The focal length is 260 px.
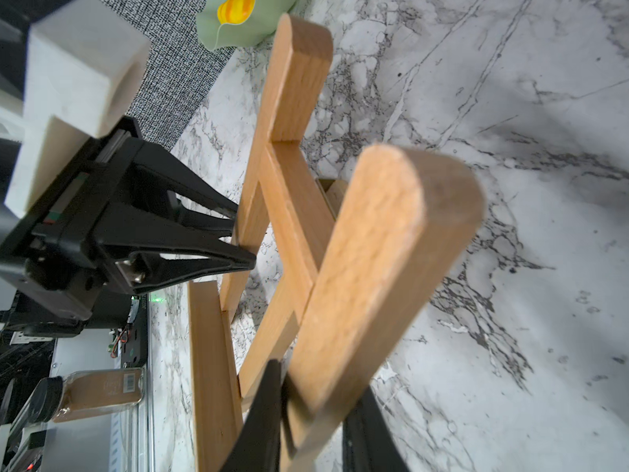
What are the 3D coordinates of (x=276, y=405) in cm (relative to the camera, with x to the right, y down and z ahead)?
(-1.1, 4.3, 7.4)

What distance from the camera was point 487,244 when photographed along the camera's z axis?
0.15m

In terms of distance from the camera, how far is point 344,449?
8.4cm

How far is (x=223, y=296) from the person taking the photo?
0.25 metres

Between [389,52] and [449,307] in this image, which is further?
[389,52]

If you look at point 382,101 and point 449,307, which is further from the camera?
point 382,101

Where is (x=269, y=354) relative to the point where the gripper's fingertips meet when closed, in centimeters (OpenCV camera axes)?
(-2.5, 1.3, 5.1)

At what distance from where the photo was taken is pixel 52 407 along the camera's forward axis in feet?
0.99

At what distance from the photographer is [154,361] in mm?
374

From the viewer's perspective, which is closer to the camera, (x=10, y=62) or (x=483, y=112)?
(x=10, y=62)

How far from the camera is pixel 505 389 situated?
13.5 cm

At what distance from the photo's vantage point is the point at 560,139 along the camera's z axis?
0.14 m

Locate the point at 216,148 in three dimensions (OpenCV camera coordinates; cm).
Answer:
(-15.3, -12.8, 40.7)

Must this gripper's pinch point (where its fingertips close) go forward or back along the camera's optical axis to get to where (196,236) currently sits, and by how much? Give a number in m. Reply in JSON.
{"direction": "forward", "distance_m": 0.052}

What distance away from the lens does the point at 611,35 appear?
13.8 cm

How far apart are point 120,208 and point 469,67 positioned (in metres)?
0.24

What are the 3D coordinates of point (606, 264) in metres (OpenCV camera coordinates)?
(0.135, 0.012, 0.122)

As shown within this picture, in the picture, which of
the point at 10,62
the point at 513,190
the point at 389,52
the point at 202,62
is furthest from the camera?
the point at 202,62

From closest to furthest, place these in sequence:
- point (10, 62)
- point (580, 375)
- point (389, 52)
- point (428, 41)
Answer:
point (10, 62) → point (580, 375) → point (428, 41) → point (389, 52)

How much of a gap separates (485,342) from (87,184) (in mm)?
223

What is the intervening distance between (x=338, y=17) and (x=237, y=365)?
1.193 feet

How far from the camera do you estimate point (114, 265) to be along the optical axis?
0.14 meters

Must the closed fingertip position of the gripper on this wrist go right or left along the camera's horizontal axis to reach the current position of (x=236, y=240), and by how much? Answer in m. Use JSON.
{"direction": "left", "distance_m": 0.051}

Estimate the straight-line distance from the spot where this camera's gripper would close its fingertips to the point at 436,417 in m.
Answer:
0.10

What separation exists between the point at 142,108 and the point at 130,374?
1.517 feet

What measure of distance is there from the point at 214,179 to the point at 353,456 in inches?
14.98

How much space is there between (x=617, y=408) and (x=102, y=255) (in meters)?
0.24
